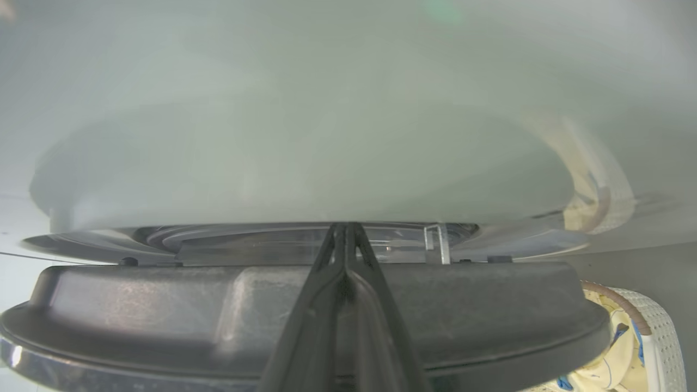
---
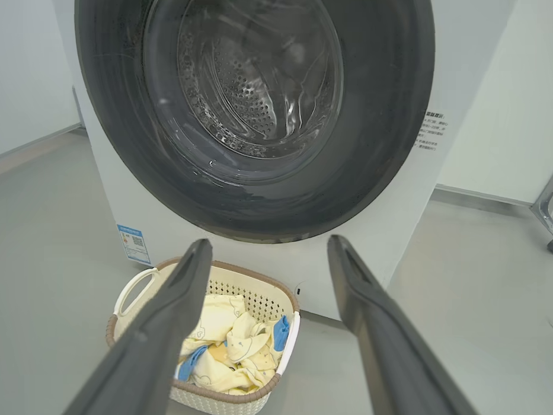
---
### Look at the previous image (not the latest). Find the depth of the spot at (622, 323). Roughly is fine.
13 inches

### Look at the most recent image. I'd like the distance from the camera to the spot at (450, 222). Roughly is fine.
40 inches

